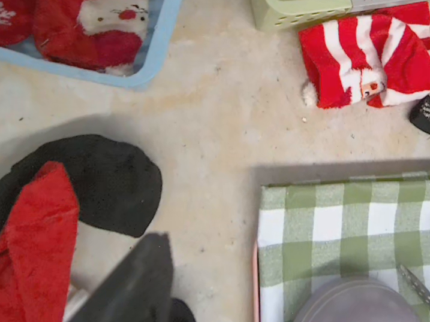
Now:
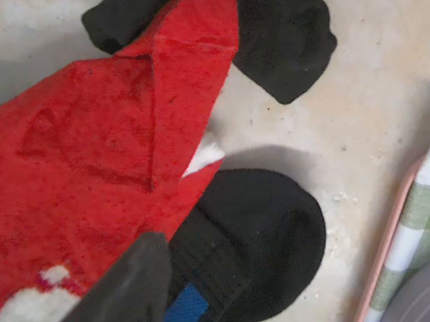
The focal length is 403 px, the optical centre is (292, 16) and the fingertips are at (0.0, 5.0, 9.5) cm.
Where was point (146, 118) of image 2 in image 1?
[15, 299]
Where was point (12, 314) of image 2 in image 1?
out of view
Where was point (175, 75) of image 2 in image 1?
[30, 251]
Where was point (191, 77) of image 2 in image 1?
[44, 247]
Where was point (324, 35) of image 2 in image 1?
[143, 169]
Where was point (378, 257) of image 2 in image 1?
out of view
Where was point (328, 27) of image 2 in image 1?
[149, 163]
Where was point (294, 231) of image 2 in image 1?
out of view
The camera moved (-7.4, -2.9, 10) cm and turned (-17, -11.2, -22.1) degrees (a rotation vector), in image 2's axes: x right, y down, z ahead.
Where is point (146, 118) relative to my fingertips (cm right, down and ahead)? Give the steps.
Same point in image 1: (15, 299)
Lens distortion: small, but non-square pixels can throw off triangulation
Estimated depth ≈ 18.5 cm
Right of the camera ≈ -6.7 cm
Down from the camera ≈ 4.4 cm
From the fingertips = (right, down, depth) - fingertips = (-6.7, 4.4, 18.5) - (0.0, 5.0, 9.5) = (-6.7, -0.6, 9.0) cm
If I closed now, would that point be between the fingertips? no
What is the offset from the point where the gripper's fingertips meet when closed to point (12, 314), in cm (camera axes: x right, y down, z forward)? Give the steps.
Same point in image 1: out of view, so can't triangulate
Estimated depth ≈ 16.7 cm
Right of the camera ≈ -11.7 cm
Down from the camera ≈ 11.6 cm
From the fingertips = (right, down, depth) - fingertips = (-11.7, 11.6, 16.7) - (0.0, 5.0, 9.5) = (-11.7, 6.6, 7.2) cm
If I closed now, would that point be between the fingertips? no
